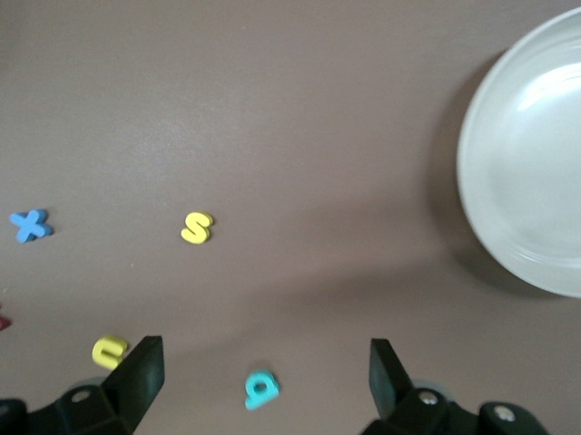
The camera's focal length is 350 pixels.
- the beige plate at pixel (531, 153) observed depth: 25.5 cm
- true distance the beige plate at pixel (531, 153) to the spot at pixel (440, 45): 10.3 cm
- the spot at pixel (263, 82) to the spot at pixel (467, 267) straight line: 21.4 cm
